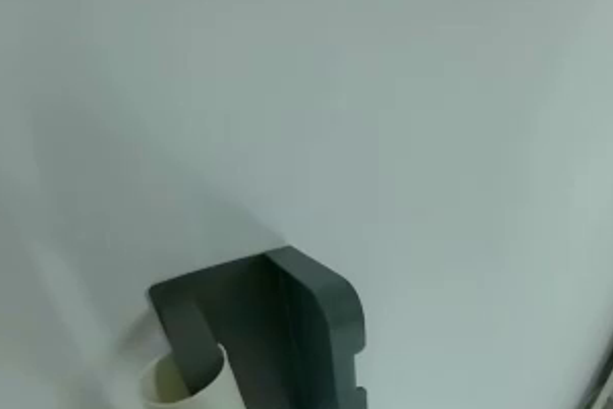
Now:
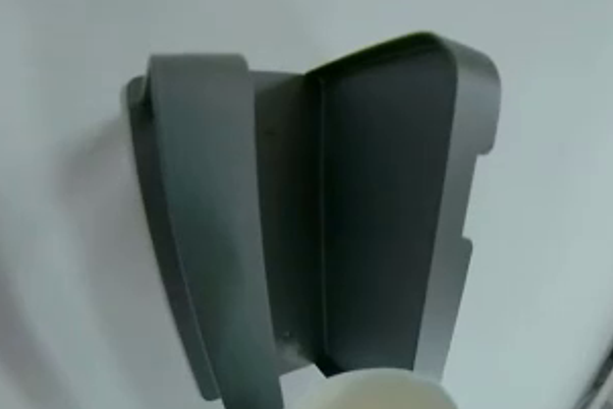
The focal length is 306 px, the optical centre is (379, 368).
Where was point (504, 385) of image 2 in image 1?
[484, 406]
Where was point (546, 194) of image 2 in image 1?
[498, 256]
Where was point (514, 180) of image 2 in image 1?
[460, 259]
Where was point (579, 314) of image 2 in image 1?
[560, 331]
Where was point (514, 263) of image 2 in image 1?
[473, 317]
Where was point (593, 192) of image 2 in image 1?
[555, 233]
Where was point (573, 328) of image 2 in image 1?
[556, 344]
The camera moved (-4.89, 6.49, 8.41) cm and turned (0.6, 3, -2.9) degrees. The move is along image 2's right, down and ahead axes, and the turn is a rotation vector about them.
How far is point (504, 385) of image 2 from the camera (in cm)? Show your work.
Match in image 1: (484, 406)
Lens distortion: small
With the camera's turn undone = (484, 406) rotated by (-0.6, -3, 2.9) degrees = (464, 413)
Disparity in x = 464 − 504 = -40 px
Pixels from centre = 464 − 379 = 85 px
Depth = (focal length × move right − pixels from centre × move ahead) / disparity = (306 × (-4.89) − 85 × 8.41) / (-40) = (-1496.34 − 714.85) / (-40) = -2211.19 / (-40) = 55.3 cm
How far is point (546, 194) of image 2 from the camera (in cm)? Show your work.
Match in image 1: (498, 256)
Lens distortion: too large to triangulate
Estimated depth ≈ 29.9 cm
